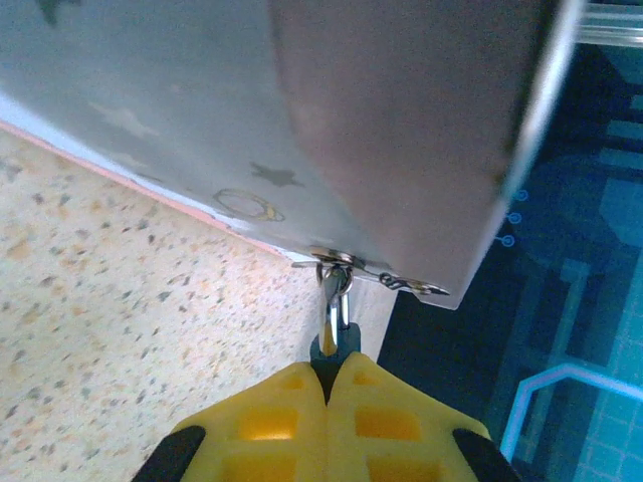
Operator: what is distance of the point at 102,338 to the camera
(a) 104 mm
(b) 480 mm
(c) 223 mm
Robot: a
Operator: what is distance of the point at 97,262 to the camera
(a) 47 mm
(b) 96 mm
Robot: b
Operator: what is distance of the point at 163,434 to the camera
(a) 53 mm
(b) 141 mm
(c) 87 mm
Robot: b
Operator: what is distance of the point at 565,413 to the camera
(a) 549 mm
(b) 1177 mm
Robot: a
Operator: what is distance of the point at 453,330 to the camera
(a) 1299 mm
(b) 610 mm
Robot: b
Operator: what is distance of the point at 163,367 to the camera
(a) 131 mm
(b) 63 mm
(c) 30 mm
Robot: a
